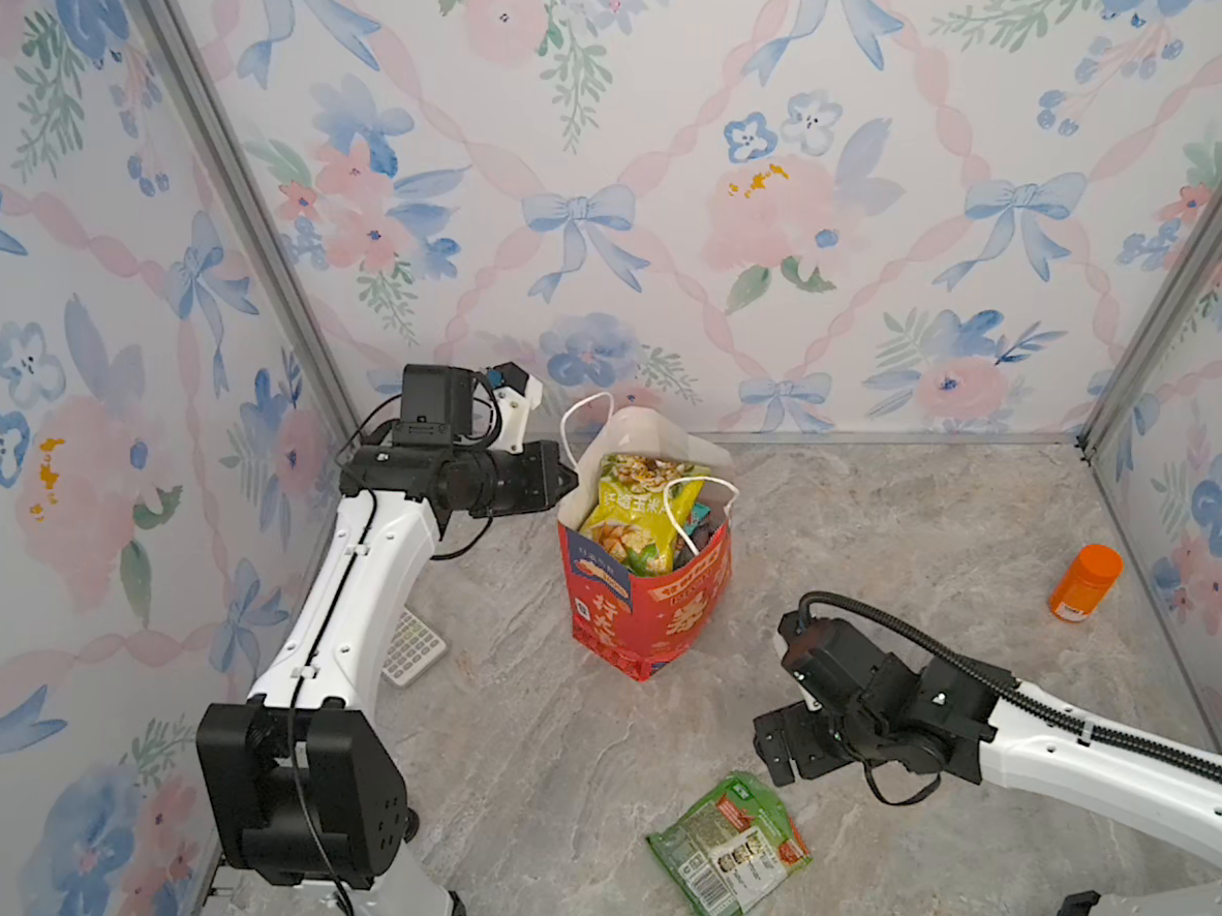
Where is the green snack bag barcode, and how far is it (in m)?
(735, 846), 0.829 m
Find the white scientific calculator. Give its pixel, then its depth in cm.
(416, 647), 97.9 cm
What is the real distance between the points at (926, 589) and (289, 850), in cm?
82.8
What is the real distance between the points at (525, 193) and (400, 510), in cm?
56.3
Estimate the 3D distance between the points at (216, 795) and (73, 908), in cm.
41.4
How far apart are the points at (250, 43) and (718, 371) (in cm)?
68.6
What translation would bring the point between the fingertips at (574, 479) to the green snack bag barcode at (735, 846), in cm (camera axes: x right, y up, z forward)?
17.4, -39.5, -0.8
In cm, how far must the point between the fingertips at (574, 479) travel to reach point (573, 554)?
8.2
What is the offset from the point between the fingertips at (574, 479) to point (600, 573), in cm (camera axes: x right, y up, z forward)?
2.9, -10.1, -1.1
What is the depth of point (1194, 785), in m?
0.46
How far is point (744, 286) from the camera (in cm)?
106.6
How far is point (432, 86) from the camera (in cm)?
87.0
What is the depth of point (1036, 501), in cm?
116.2
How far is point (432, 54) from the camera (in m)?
0.84
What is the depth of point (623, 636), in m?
0.91
